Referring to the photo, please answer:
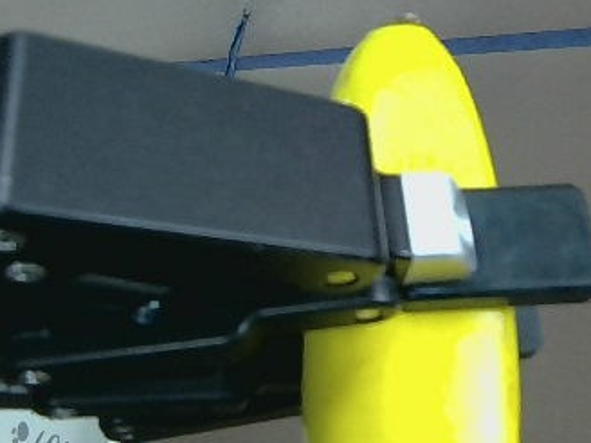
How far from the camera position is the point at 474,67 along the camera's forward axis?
44.1cm

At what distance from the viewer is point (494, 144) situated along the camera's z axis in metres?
0.42

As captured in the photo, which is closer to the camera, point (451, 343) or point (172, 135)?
point (172, 135)

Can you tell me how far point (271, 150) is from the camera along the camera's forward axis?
0.11m

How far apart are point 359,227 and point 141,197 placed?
1.21 inches

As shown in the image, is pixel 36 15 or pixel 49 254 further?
pixel 36 15

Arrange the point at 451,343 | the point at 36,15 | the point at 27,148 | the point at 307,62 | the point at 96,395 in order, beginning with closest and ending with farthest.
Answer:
the point at 27,148 → the point at 451,343 → the point at 96,395 → the point at 307,62 → the point at 36,15

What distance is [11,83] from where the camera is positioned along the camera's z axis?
0.10 meters

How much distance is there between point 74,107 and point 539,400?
0.32m

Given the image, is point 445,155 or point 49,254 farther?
point 445,155

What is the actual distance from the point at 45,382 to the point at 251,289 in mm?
52

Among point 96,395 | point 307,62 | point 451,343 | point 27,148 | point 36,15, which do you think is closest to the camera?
point 27,148

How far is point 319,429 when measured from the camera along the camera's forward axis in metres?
0.14

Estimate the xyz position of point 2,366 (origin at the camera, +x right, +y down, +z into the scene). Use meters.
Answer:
(-0.050, 0.025, 0.148)

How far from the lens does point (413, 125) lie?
14.6 centimetres

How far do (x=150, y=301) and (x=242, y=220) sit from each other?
2.5 cm

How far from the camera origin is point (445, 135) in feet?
0.48

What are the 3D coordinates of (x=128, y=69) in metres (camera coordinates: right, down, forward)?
(-0.022, -0.020, 0.109)

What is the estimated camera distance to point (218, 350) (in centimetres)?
14.0

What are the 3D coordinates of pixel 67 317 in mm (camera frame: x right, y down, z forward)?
(-34, 14, 129)

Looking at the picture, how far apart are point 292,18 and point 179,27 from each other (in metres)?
0.11

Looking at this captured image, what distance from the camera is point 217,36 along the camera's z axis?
581mm
